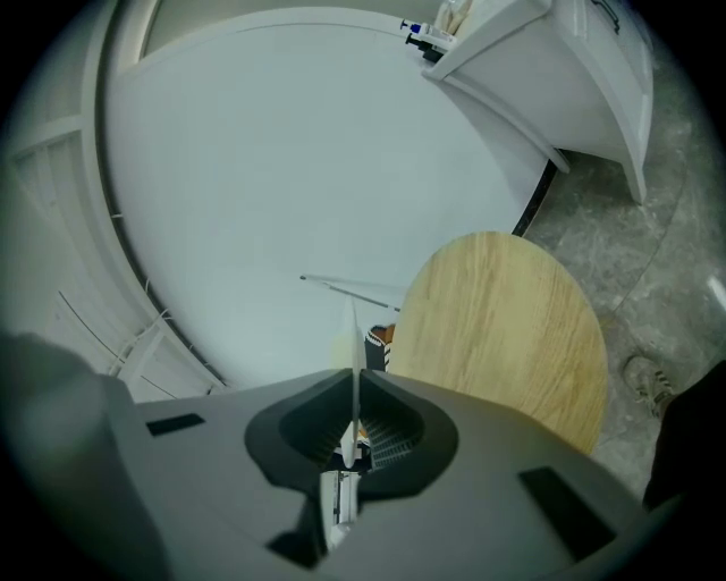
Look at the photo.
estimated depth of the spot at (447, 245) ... 381 mm
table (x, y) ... (499, 330)
